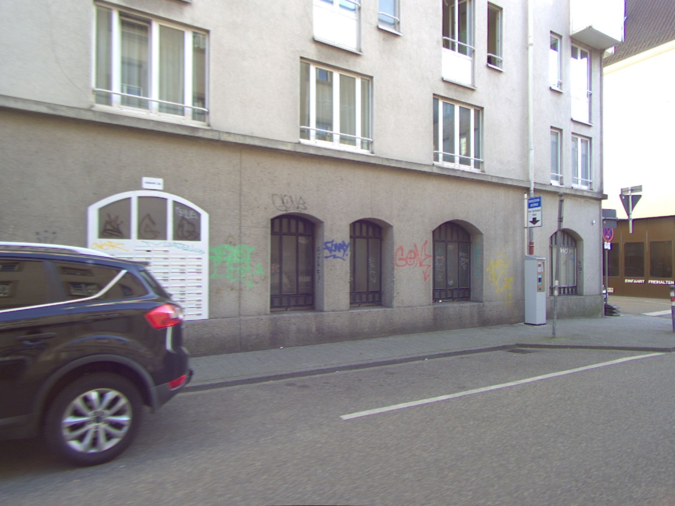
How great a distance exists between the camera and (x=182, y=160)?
6565 millimetres

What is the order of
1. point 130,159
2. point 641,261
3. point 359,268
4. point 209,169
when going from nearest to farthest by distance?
point 130,159 → point 209,169 → point 359,268 → point 641,261

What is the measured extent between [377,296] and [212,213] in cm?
403

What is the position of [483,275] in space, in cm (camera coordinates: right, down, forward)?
(359, 54, 1044)

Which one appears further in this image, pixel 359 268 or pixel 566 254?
pixel 566 254

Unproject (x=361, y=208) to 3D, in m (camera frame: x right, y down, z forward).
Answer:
(0.49, -0.87, 8.53)

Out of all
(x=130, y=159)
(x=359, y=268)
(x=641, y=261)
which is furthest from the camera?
(x=641, y=261)

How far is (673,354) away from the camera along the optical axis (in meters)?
7.44

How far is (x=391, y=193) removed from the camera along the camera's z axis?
8911mm

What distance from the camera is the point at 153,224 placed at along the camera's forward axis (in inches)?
251

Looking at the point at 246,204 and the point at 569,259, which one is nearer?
the point at 246,204

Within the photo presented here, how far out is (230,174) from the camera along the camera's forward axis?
7023mm

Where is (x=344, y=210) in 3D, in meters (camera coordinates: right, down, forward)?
(0.12, -0.81, 8.24)

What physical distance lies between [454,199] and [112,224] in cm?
729

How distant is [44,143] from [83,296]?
3.56 metres

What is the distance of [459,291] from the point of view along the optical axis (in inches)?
417

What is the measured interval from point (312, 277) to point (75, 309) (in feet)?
17.1

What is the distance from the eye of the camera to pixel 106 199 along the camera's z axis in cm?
599

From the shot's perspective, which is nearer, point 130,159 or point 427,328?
point 130,159

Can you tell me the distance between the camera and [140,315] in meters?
3.41

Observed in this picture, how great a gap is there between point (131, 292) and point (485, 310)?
8.85 meters

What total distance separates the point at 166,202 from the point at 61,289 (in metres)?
3.40

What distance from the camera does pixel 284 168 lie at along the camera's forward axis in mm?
7611
